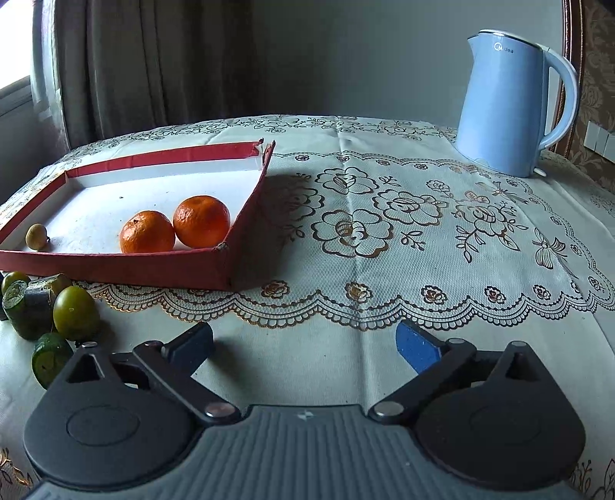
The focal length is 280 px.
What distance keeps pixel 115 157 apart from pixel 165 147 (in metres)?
0.10

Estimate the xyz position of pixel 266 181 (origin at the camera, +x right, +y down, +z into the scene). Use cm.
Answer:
(-4.0, -8.0, 30.1)

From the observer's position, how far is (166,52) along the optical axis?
69.1cm

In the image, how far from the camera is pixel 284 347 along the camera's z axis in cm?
15.1

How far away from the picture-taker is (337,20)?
81.1 centimetres

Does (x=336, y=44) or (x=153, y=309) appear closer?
(x=153, y=309)

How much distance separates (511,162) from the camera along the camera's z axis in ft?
1.12

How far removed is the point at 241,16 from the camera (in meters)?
0.91

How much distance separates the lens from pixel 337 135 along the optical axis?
432 millimetres

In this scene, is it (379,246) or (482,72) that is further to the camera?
(482,72)

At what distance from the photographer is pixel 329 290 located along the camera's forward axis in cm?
18.0

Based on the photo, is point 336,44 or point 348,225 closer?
point 348,225

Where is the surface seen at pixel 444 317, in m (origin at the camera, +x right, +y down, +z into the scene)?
(0.087, 0.038, 0.162)

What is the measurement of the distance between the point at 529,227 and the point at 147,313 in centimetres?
35.4

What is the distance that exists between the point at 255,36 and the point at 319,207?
1183mm

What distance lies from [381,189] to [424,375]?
0.25 meters

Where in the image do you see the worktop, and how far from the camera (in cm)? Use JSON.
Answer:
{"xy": [384, 238], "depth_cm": 22.1}

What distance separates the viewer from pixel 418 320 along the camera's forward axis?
0.16 m
